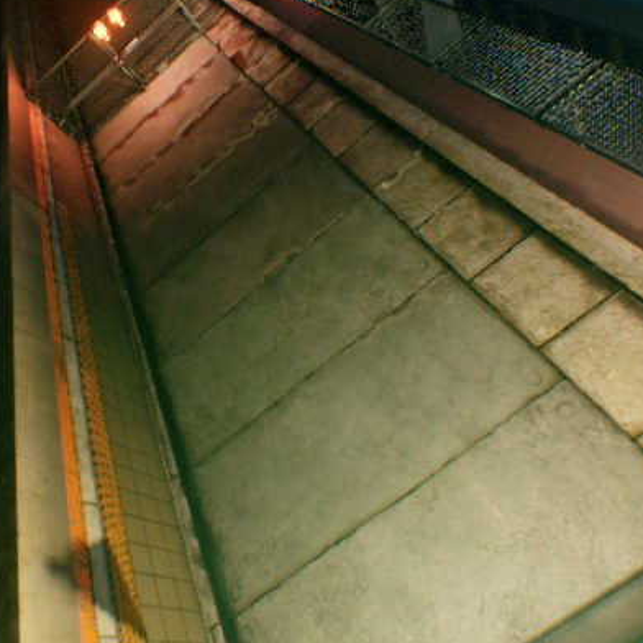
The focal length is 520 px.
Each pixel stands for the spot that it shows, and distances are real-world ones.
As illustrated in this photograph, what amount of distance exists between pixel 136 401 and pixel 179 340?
1349 millimetres

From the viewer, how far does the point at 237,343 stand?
8.26 meters

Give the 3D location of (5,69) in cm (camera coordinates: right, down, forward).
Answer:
(-920, -736, 1382)

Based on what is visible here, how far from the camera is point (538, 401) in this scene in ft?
19.1

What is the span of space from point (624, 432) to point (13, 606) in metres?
5.68

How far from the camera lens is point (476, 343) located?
21.1ft

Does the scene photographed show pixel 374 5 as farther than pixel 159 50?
Yes

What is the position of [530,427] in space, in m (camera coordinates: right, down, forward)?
(2.11, 1.05, 5.77)

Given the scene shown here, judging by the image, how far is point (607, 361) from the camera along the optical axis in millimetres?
5677

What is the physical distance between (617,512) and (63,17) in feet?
98.7

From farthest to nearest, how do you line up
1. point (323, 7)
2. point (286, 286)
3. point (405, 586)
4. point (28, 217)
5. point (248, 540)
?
point (323, 7) > point (28, 217) > point (286, 286) > point (248, 540) > point (405, 586)

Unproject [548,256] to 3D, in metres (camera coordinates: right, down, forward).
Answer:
(2.63, -0.80, 6.45)

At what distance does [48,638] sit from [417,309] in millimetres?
5212

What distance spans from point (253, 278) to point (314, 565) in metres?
4.45

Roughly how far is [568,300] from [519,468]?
1.91m

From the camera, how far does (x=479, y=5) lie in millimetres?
22876

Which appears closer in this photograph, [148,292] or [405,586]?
[405,586]

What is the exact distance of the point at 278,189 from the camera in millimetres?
9506

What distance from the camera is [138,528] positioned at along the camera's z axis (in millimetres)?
6258

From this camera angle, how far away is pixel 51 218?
31.6 ft

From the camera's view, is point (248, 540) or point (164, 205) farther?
point (164, 205)

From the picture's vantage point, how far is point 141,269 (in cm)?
1050

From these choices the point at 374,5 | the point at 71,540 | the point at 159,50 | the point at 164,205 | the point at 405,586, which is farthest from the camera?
the point at 374,5
